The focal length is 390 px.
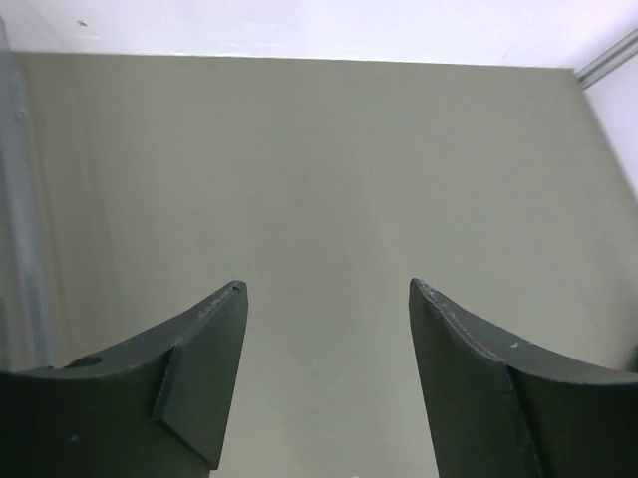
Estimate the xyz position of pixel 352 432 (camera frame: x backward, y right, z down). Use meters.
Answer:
(-0.375, 0.027, 0.187)

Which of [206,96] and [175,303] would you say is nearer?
[175,303]

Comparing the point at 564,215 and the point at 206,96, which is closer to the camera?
the point at 206,96

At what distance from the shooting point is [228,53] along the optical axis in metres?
0.459

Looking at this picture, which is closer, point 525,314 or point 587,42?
point 525,314

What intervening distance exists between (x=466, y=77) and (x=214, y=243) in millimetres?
480

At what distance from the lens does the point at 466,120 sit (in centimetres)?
57.7

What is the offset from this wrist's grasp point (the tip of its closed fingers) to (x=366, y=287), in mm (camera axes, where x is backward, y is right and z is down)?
(-281, 46, 33)

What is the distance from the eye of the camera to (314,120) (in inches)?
18.71

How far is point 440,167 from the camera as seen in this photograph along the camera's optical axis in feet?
1.730

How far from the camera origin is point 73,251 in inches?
13.27

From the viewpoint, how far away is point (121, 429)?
2.41 inches

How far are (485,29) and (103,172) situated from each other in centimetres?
54.0

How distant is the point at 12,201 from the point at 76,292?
9.7 cm

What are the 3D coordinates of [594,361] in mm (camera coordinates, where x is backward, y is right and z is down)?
(-521, 366, 166)

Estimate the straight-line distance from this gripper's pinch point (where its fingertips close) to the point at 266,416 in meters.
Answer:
0.253

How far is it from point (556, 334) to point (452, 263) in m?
0.179

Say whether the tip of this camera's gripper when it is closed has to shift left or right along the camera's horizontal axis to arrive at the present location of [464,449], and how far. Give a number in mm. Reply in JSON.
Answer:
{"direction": "right", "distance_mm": 31}

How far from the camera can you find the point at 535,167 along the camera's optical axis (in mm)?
603

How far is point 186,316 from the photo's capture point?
10.5 centimetres

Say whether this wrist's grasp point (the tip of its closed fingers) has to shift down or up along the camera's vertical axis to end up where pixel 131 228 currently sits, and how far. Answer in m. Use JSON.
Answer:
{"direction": "up", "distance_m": 0.029}

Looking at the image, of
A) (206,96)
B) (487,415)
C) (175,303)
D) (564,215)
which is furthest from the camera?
(564,215)

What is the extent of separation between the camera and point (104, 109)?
1.268ft

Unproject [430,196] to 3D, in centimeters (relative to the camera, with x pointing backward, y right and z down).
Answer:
(-50.4, 13.7, -5.6)

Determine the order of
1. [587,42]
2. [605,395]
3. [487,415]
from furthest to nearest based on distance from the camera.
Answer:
[587,42] → [487,415] → [605,395]

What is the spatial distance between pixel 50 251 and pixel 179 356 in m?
0.321

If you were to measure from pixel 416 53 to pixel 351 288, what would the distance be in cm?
36.8
